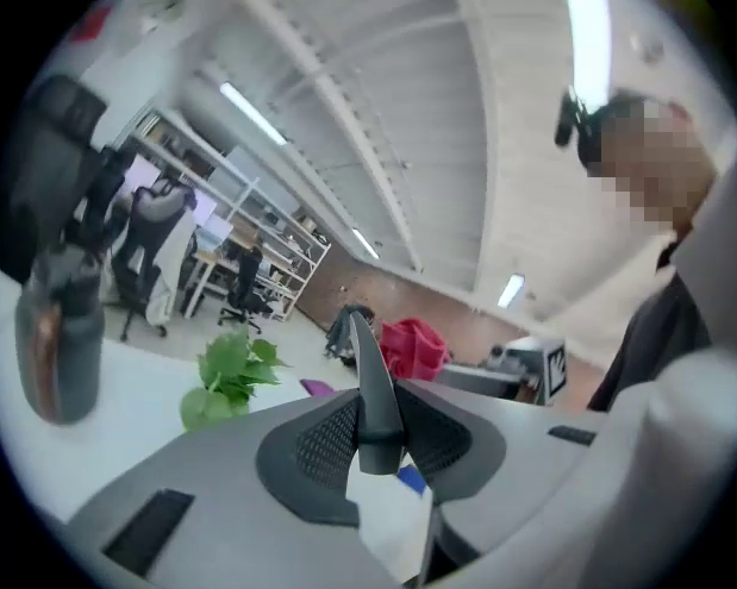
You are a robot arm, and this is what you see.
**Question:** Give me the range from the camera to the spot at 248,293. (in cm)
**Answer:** About 196.5 cm.

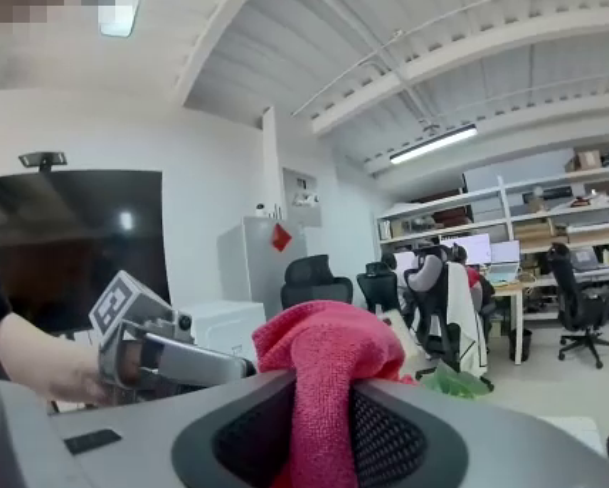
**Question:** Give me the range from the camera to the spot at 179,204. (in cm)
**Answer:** About 157.4 cm.

